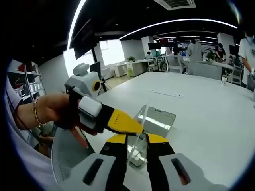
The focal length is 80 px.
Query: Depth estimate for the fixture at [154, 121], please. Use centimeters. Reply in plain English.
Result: The fixture at [154, 121] sits 32 cm from the camera.
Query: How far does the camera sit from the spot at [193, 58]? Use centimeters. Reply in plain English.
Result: Measured from the camera, the spot at [193, 58] is 168 cm away.
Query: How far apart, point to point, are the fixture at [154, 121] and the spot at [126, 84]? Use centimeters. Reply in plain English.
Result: The fixture at [154, 121] and the spot at [126, 84] sit about 75 cm from each other.
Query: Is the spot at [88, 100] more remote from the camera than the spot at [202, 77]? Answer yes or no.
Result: no
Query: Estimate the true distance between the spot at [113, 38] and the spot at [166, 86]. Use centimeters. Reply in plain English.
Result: Measured in 3D, the distance from the spot at [113, 38] to the spot at [166, 86] is 559 cm.
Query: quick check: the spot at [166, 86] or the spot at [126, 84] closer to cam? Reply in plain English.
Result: Of the spot at [166, 86] and the spot at [126, 84], the shallower in depth is the spot at [166, 86].
